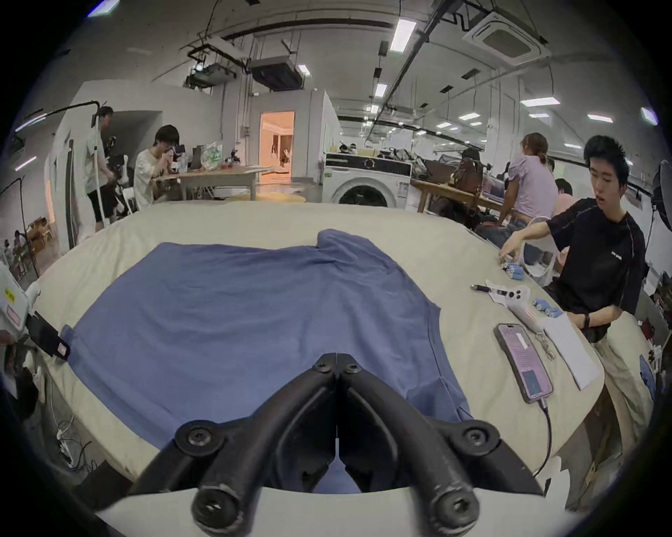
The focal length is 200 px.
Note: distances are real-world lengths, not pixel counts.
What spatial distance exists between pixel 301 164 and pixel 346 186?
203.13 inches

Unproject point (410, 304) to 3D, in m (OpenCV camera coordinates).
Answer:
(0.127, 0.061, 0.323)

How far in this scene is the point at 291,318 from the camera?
0.278 metres

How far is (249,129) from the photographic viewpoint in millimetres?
4878

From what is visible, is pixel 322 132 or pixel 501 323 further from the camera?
pixel 322 132

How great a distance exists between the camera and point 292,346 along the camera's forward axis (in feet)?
0.777

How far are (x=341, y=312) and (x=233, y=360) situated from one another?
0.547ft

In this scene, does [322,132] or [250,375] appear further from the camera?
[322,132]

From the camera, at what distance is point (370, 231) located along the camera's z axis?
0.648 meters

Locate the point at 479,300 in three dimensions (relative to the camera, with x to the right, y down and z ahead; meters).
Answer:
(0.306, 0.068, 0.351)

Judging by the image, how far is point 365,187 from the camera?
1.265 m

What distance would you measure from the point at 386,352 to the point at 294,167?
639.0 cm

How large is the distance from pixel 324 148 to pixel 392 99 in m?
3.644

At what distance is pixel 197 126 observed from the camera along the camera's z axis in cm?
355.1

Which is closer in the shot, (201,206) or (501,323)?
(501,323)

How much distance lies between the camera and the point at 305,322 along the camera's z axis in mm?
275

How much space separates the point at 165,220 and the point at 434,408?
40.96 inches

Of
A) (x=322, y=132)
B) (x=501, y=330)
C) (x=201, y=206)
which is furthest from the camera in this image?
(x=322, y=132)

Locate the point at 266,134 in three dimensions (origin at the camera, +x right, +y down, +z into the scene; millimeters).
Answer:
(-2292, -4464, 5393)

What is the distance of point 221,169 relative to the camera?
1.153 metres

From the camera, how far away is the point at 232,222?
647 mm

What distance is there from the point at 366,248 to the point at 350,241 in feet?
0.136

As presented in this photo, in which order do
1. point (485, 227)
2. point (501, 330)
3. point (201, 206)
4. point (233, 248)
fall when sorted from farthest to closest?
point (485, 227), point (201, 206), point (233, 248), point (501, 330)
